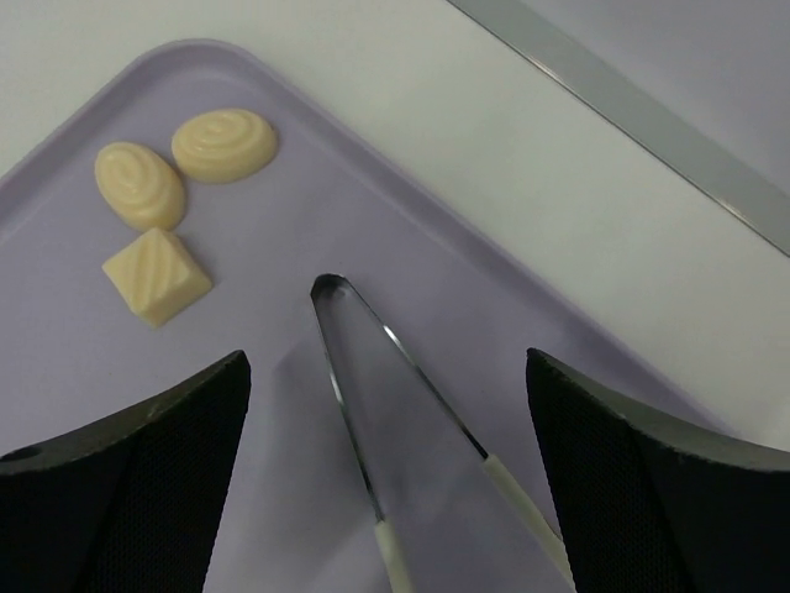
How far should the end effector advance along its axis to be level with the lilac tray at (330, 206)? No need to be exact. 6 centimeters
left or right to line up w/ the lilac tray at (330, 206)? Left
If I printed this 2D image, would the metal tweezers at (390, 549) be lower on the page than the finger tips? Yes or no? Yes
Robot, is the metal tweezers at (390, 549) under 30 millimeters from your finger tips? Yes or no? No
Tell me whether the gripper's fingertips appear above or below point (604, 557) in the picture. Above
